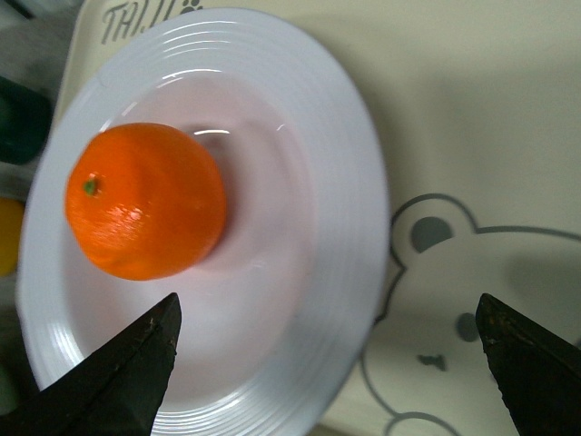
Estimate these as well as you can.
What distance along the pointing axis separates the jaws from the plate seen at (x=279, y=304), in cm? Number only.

5.2

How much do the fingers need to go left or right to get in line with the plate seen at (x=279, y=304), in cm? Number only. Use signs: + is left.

1.4

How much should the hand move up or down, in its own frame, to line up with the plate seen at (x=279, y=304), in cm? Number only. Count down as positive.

4.9

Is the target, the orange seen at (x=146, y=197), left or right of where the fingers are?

left

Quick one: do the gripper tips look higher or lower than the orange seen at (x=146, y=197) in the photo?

lower

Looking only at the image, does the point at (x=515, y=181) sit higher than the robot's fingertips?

yes

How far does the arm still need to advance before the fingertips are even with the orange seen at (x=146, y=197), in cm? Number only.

5.6

